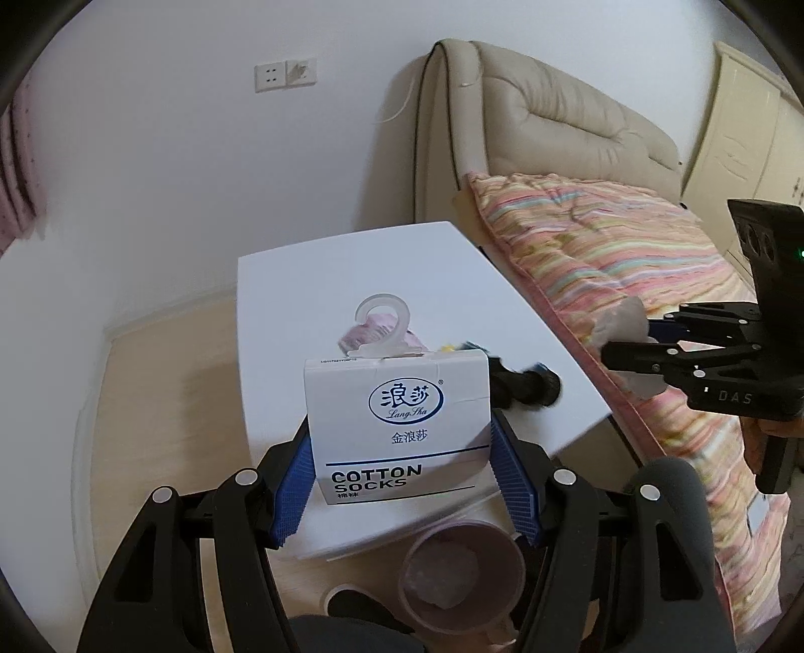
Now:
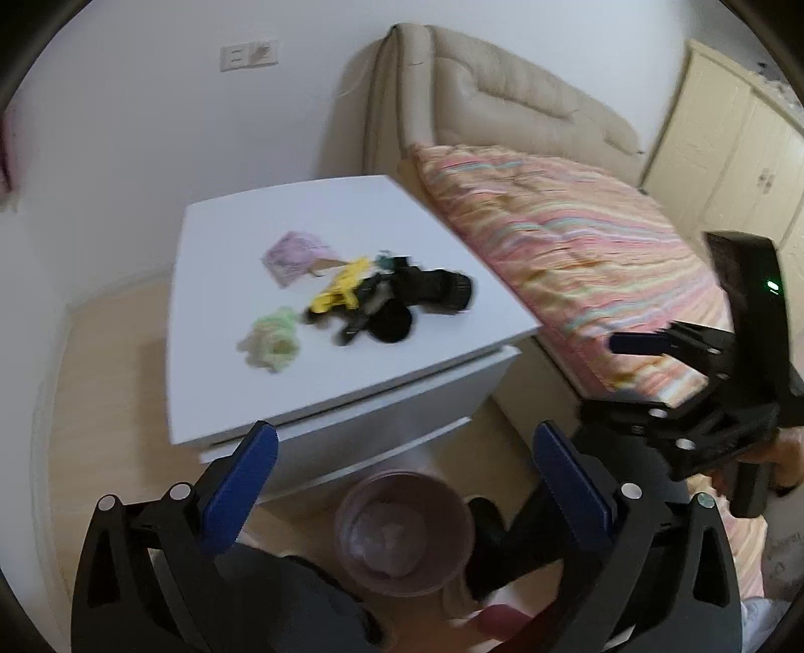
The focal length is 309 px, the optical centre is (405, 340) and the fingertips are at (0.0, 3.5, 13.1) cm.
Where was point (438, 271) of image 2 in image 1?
[530, 373]
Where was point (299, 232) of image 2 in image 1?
[377, 317]
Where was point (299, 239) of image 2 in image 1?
[378, 328]
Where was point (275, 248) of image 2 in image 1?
[352, 335]
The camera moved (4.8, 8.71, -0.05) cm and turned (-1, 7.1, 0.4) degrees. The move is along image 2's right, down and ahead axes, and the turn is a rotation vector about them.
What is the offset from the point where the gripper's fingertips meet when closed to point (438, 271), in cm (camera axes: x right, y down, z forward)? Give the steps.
In image 1: (530, 373)
Lens distortion: small
With the camera's turn undone = (530, 373) rotated by (1, -7.1, -0.4) degrees = (487, 366)
Shift in y = 366 − 271 = 95 px
Pixels from centre = 366 − 340 = 26 px
Depth = (focal length × move down − pixels from centre × move ahead) ÷ shift = (309 × 8.71 − 26 × (-0.05)) ÷ 95 = (2691.39 − (-1.3)) ÷ 95 = 2692.69 ÷ 95 = 28.3 cm
Right of the camera ≈ 3.1 cm
Down from the camera ≈ -6.5 cm
From the fingertips = (right, down, depth) − fingertips = (3.1, -6.5, 28.3) − (0.0, 3.5, 13.1) = (3.1, -10.0, 15.2) cm
Between the fingers? no
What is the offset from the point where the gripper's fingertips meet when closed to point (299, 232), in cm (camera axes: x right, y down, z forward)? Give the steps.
In image 1: (377, 317)
Lens distortion: too large to triangulate
Estimated depth ≈ 30.6 cm
Right of the camera ≈ -11.5 cm
Down from the camera ≈ -11.7 cm
From the fingertips = (right, down, depth) − fingertips = (-11.5, -11.7, 30.6) − (0.0, 3.5, 13.1) = (-11.5, -15.2, 17.5) cm
Between the fingers? no
